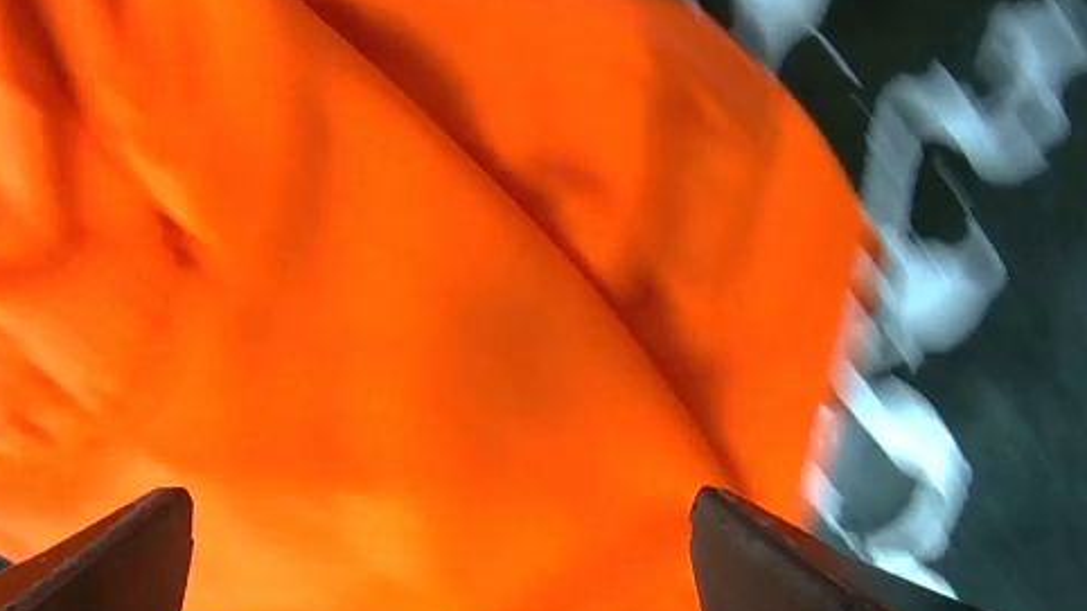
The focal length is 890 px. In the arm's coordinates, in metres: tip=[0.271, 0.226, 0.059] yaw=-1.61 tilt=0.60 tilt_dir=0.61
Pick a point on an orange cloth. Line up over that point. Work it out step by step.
Orange cloth: pixel (147, 172)
Spot straight below the gripper: (484, 456)
Error right in the image ≈ -0.060 m
Error up in the image ≈ 0.052 m
Image right, in the arm's axes = (cos(yaw), sin(yaw)) = (cos(-1.61), sin(-1.61)) = (-0.039, -0.999)
Image up, in the arm's axes = (-sin(yaw), cos(yaw)) = (0.999, -0.039)
Move = error right × image right + error up × image up = -0.060 × (-0.039, -0.999) + 0.052 × (0.999, -0.039) = (0.054, 0.058) m
Goal = tip + move = (0.271, 0.226) + (0.054, 0.058) = (0.325, 0.284) m
Distance to move = √(0.054² + 0.058²) = 0.079 m
Lined up before the move (within 0.02 m)? 0.079 ≥ 0.02, so no
